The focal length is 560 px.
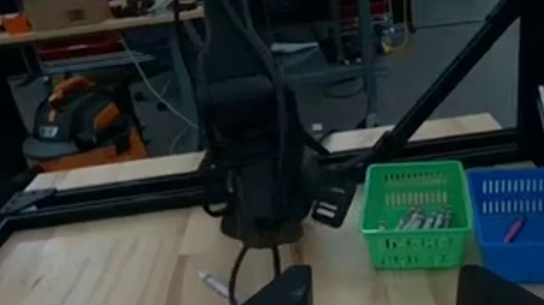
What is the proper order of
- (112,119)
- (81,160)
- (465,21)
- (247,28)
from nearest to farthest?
(247,28) → (81,160) → (112,119) → (465,21)

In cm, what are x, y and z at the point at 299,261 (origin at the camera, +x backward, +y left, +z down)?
(-61.4, -3.2, 12.2)

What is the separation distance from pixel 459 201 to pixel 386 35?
3.421m

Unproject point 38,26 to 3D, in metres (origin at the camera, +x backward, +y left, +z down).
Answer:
(-2.669, 1.023, -0.554)

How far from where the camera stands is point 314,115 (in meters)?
3.105

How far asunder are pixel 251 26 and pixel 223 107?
7.5 centimetres

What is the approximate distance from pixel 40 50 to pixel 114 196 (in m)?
3.360

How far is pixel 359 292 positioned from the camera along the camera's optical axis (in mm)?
547

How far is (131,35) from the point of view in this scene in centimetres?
335.7

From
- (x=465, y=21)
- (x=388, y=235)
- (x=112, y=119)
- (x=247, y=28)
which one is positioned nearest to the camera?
(x=247, y=28)

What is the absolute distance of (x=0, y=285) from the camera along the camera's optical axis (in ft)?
2.233

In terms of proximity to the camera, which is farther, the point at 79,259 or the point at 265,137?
the point at 79,259

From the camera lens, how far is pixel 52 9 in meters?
2.648

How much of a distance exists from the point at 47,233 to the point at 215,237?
0.803ft

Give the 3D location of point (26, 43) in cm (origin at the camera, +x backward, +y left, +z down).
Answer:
(-267.4, 107.8, -47.8)

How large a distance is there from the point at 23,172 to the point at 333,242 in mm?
2651

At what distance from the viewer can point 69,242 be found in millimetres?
747

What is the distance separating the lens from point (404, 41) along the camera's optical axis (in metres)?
4.082

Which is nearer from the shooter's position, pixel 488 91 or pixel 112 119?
pixel 112 119

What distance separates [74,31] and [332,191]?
2306mm

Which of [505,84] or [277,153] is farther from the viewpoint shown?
[505,84]

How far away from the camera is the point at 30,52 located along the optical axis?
3.874 metres

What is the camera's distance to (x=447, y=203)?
65.1 centimetres
